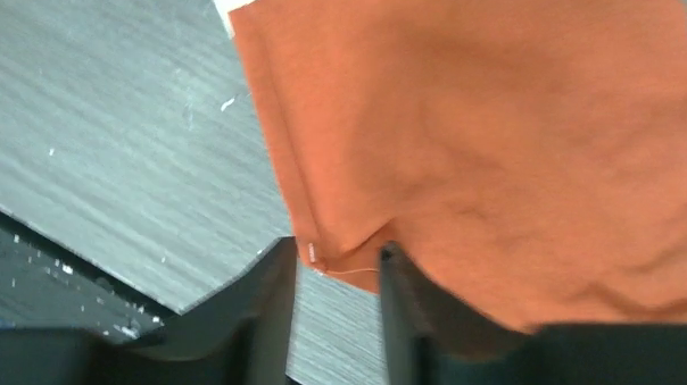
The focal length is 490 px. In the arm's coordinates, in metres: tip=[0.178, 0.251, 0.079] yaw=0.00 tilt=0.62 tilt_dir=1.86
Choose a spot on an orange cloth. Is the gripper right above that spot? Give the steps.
Orange cloth: at (479, 77)
Where the gripper would land: (365, 194)
Error right in the picture ≈ 0.043 m
Error up in the picture ≈ 0.048 m
Picture right, in the arm's axes = (cos(yaw), sin(yaw)) = (cos(0.00), sin(0.00)) = (1.000, 0.000)
Picture up, in the arm's axes = (-sin(yaw), cos(yaw)) = (0.000, 1.000)
Move = error right × picture right + error up × picture up = 0.043 × (1.000, 0.000) + 0.048 × (0.000, 1.000) = (0.043, 0.048) m
Target = tip + move = (0.178, 0.251) + (0.043, 0.048) = (0.221, 0.299) m
Distance to move = √(0.043² + 0.048²) = 0.064 m
Lined up (within 0.02 m)? 0.064 ≥ 0.02, so no
